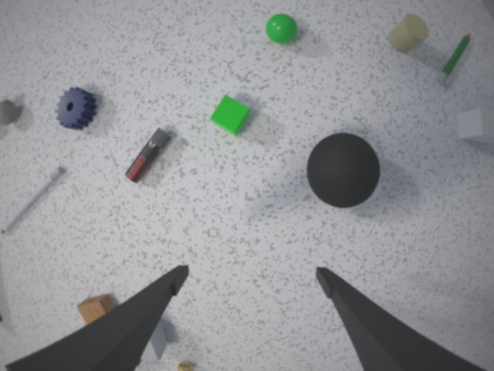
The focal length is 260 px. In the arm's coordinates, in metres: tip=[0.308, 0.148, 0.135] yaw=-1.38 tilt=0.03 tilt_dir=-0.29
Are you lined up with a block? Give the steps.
Block: at (230, 115)
Going straight down, the gripper lands at: (251, 240)
Error right in the image ≈ -0.018 m
Error up in the image ≈ 0.101 m
Image right, in the arm's axes = (cos(yaw), sin(yaw)) = (cos(-1.38), sin(-1.38)) = (0.190, -0.982)
Image up, in the arm's axes = (-sin(yaw), cos(yaw)) = (0.982, 0.190)
Move = error right × image right + error up × image up = -0.018 × (0.190, -0.982) + 0.101 × (0.982, 0.190) = (0.096, 0.037) m
Goal = tip + move = (0.308, 0.148) + (0.096, 0.037) = (0.404, 0.185) m
Length of the move = √(0.096² + 0.037²) = 0.103 m
Lined up (within 0.02 m)? 0.103 ≥ 0.02, so no
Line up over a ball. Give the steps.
Ball: at (343, 170)
Going straight down, the gripper lands at: (251, 240)
Error right in the image ≈ 0.057 m
Error up in the image ≈ 0.060 m
Image right, in the arm's axes = (cos(yaw), sin(yaw)) = (cos(-1.38), sin(-1.38)) = (0.190, -0.982)
Image up, in the arm's axes = (-sin(yaw), cos(yaw)) = (0.982, 0.190)
Move = error right × image right + error up × image up = 0.057 × (0.190, -0.982) + 0.060 × (0.982, 0.190) = (0.070, -0.045) m
Goal = tip + move = (0.308, 0.148) + (0.070, -0.045) = (0.378, 0.103) m
Length of the move = √(0.070² + (-0.045)²) = 0.083 m
Lined up before the move (within 0.02 m)? 0.083 ≥ 0.02, so no
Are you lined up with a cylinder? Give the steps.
Cylinder: at (408, 33)
Going straight down, the gripper lands at: (251, 240)
Error right in the image ≈ 0.142 m
Error up in the image ≈ 0.190 m
Image right, in the arm's axes = (cos(yaw), sin(yaw)) = (cos(-1.38), sin(-1.38)) = (0.190, -0.982)
Image up, in the arm's axes = (-sin(yaw), cos(yaw)) = (0.982, 0.190)
Move = error right × image right + error up × image up = 0.142 × (0.190, -0.982) + 0.190 × (0.982, 0.190) = (0.214, -0.103) m
Goal = tip + move = (0.308, 0.148) + (0.214, -0.103) = (0.522, 0.045) m
Length of the move = √(0.214² + (-0.103)²) = 0.237 m
Lined up (within 0.02 m)? 0.237 ≥ 0.02, so no
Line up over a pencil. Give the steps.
Pencil: at (453, 59)
Going straight down, the gripper lands at: (251, 240)
Error right in the image ≈ 0.221 m
Error up in the image ≈ 0.190 m
Image right, in the arm's axes = (cos(yaw), sin(yaw)) = (cos(-1.38), sin(-1.38)) = (0.190, -0.982)
Image up, in the arm's axes = (-sin(yaw), cos(yaw)) = (0.982, 0.190)
Move = error right × image right + error up × image up = 0.221 × (0.190, -0.982) + 0.190 × (0.982, 0.190) = (0.229, -0.181) m
Goal = tip + move = (0.308, 0.148) + (0.229, -0.181) = (0.537, -0.033) m
Length of the move = √(0.229² + (-0.181)²) = 0.292 m
Lined up before the move (within 0.02 m)? 0.292 ≥ 0.02, so no
